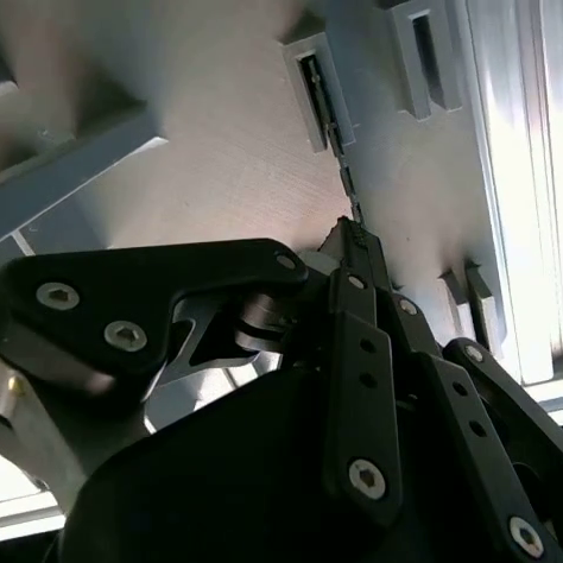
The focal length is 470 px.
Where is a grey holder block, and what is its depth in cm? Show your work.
Pixel: (419, 24)
Opposite edges: (400, 63), (453, 51)
Span in pixels = √((453 − 400)² + (63 − 51)²) = 54 px
Physical span ≈ 1.7 cm
Distance = focal length × physical span / span in pixels = 470 × 1.7 / 54 = 14.8 cm
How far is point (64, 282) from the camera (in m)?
0.08
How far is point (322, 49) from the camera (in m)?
0.14
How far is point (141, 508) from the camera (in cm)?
5.6
